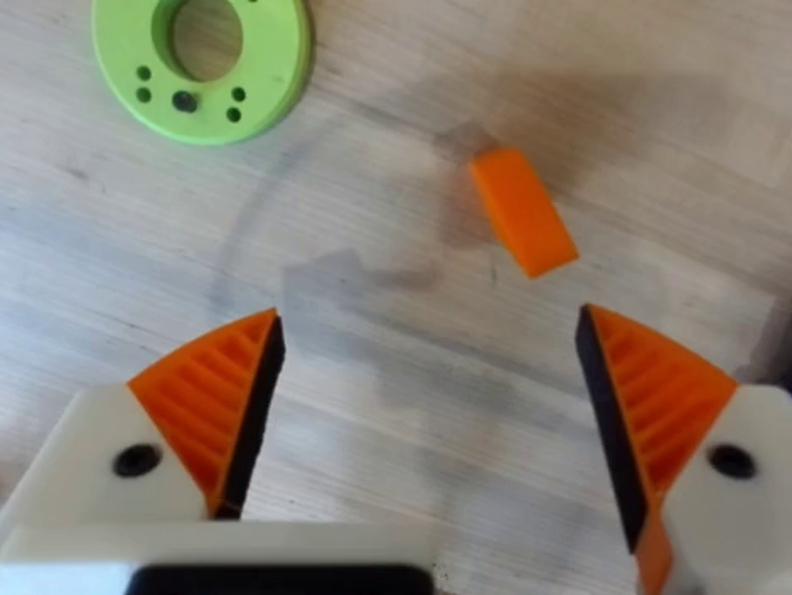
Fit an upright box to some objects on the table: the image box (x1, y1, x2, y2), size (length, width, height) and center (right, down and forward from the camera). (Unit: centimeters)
orange rectangular block: [468, 147, 580, 278]; [4.1, 2.3, 8.6]; [4.6, -4.0, 25.2] cm

